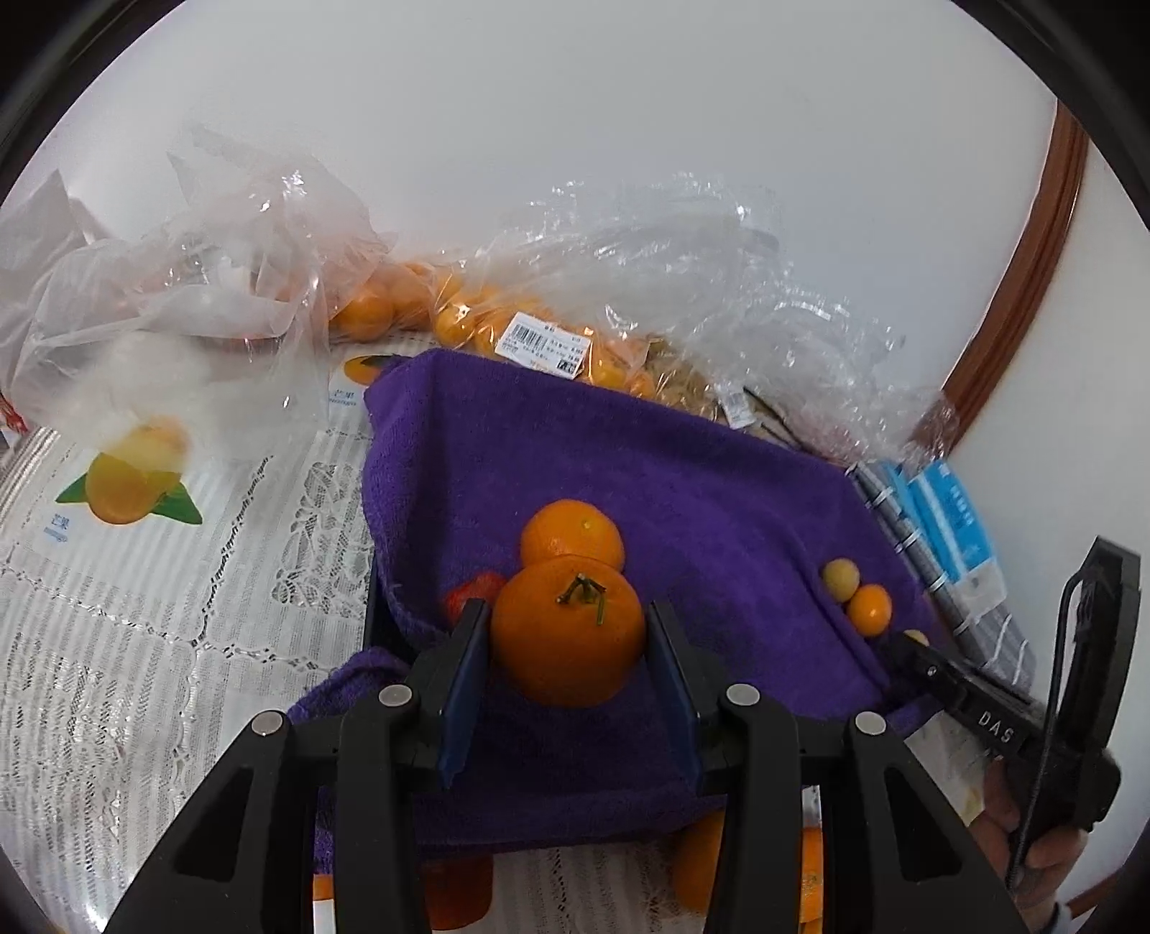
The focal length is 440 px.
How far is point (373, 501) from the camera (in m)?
0.135
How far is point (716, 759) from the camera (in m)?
0.064
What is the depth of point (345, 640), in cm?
13.2
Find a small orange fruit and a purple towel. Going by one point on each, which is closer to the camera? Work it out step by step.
Small orange fruit: pixel (568, 526), depth: about 16.3 cm
Purple towel: pixel (732, 523), depth: about 25.9 cm
Compare the depths: 16.3 < 25.9
Closer to the camera: small orange fruit
